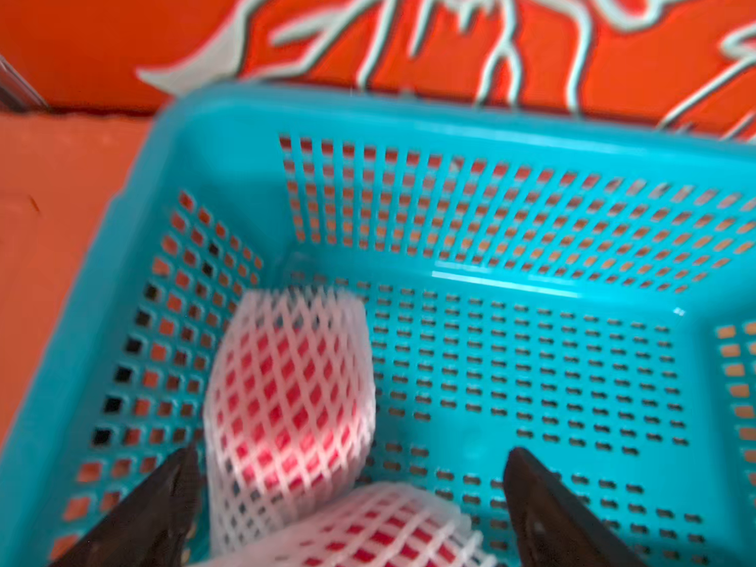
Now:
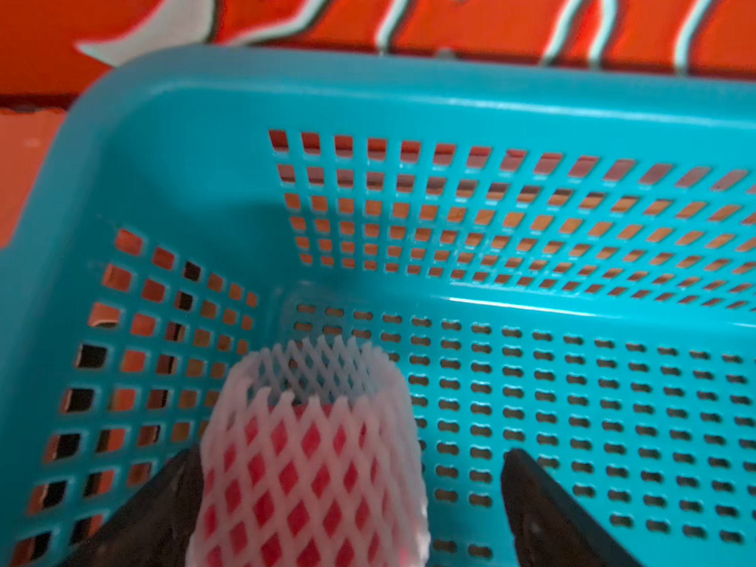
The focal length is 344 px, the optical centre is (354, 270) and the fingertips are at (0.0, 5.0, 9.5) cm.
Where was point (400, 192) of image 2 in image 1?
[385, 186]
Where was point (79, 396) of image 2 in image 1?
[142, 316]
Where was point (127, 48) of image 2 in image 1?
[176, 77]
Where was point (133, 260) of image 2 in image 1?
[179, 233]
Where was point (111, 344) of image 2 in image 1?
[162, 286]
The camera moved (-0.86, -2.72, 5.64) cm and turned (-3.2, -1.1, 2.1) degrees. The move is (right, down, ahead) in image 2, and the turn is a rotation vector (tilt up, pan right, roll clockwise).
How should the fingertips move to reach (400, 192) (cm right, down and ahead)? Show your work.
Match in image 1: (385, 186)
Lens distortion: small
Corrected for the turn = (385, 186) rotated by (3.2, 1.1, -2.1) degrees = (389, 164)
Parallax in y = 164 - 192 = -28 px
Pixels from centre = 164 - 270 = -106 px
Depth = (focal length * move down - pixels from centre * move ahead) / parallax = (344 * (-2.72) - (-106) * 5.64) / (-28) = (-935.68 - (-597.84)) / (-28) = -337.84 / (-28) = 12.1 cm
Right of the camera = (x - centre x) * depth / focal length = (400 - 354) * 12.1 / 344 = 1.6 cm
Down from the camera = (y - centre y) * depth / focal length = (192 - 270) * 12.1 / 344 = -2.7 cm
From the fingertips = (right, down, depth) - fingertips = (1.6, -2.7, 12.1) - (0.0, 5.0, 9.5) = (1.6, -7.7, 2.6) cm
Between the fingers? no
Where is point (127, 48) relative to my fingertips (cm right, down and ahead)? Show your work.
Match in image 1: (176, 77)
Lens distortion: small
Corrected for the turn = (176, 77) rotated by (3.2, 1.1, -2.1) degrees = (171, 60)
Parallax in x = 171 - 127 = 44 px
Pixels from centre = 171 - 354 = -183 px
Depth = (focal length * move right - pixels from centre * move ahead) / parallax = (344 * (-0.86) - (-183) * 5.64) / 44 = (-295.84 - (-1032.12)) / 44 = 736.28 / 44 = 16.7 cm
Right of the camera ≈ -11.0 cm
Down from the camera ≈ -10.1 cm
From the fingertips = (right, down, depth) - fingertips = (-11.0, -10.1, 16.7) - (0.0, 5.0, 9.5) = (-11.0, -15.1, 7.2) cm
Between the fingers? no
